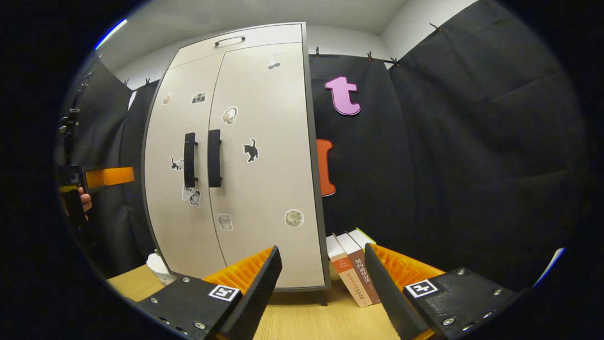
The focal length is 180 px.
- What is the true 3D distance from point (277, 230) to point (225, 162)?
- approx 21.2 cm
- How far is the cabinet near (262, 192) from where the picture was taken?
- Close to 39.2 cm.
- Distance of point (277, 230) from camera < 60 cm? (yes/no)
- yes
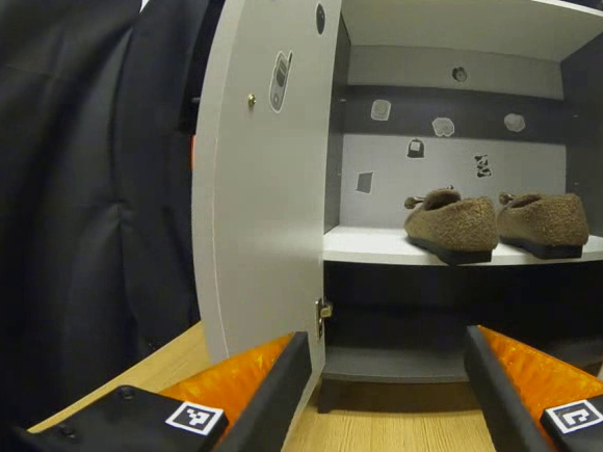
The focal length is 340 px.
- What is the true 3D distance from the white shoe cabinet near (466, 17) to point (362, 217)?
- approx 50.9 cm
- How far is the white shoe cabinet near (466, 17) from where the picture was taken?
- Close to 42.4 cm.
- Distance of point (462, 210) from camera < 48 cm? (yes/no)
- yes
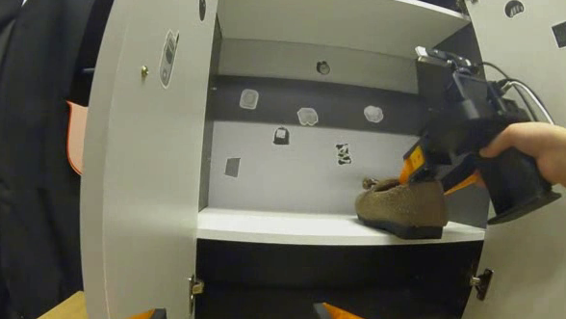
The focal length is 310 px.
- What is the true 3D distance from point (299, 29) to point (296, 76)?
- approx 13.8 cm
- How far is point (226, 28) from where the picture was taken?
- Close to 67.4 cm.
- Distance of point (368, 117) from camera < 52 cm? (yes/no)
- no
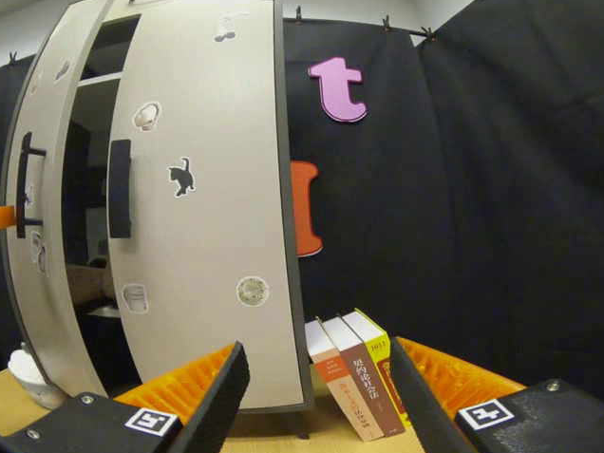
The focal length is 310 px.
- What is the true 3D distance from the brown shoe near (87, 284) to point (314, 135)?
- approx 78.2 cm
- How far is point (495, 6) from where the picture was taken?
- Close to 56.4 cm.
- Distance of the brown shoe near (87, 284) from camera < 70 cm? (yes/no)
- yes
